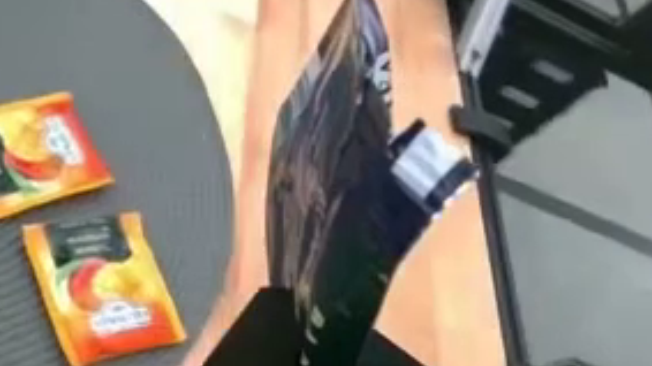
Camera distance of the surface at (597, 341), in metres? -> About 1.974 metres.
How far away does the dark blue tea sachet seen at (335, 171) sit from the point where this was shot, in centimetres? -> The camera is 9.0 centimetres from the dark blue tea sachet seen at (335, 171).
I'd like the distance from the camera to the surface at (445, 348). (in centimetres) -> Roughly 48.0 centimetres.
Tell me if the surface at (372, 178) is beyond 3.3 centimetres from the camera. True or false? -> true
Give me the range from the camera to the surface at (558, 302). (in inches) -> Close to 77.8 inches.
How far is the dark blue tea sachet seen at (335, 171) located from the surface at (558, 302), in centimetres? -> Roughly 199.9 centimetres in a straight line.
